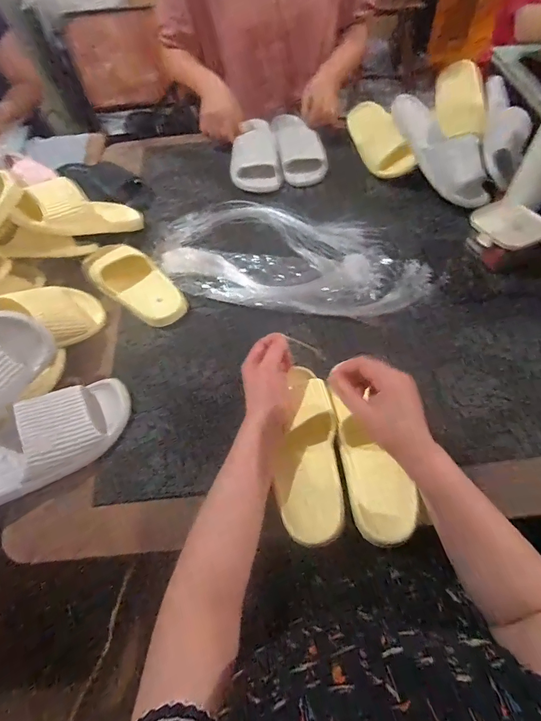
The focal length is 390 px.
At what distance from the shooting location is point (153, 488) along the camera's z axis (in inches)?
20.61

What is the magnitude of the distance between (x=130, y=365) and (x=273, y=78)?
0.850 m

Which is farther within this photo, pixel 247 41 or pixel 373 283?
pixel 247 41

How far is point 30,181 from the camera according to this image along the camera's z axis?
749 mm

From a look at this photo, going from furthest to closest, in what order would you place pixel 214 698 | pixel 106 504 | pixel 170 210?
pixel 170 210, pixel 106 504, pixel 214 698

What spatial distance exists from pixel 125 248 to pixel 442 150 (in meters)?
0.646

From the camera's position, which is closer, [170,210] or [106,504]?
[106,504]

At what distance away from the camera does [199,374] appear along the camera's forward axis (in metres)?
0.623

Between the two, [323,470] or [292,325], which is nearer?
[323,470]

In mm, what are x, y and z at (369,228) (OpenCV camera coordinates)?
(202, -268, 785)

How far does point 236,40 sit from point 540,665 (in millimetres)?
1235

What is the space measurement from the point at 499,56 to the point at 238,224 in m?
0.757

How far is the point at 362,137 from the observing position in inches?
36.48

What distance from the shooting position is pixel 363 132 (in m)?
0.924

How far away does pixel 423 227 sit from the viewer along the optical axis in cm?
76.2

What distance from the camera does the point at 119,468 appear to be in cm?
53.9

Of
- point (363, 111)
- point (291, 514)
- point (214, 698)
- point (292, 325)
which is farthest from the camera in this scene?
point (363, 111)

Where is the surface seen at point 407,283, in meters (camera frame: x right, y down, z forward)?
(0.247, -0.140, 0.695)

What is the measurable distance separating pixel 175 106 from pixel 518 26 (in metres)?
1.027

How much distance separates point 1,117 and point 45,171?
1.958 feet

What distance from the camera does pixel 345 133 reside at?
0.910 meters

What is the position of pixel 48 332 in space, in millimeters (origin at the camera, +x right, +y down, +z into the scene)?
(-328, -41, 569)

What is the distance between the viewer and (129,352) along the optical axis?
0.650 meters
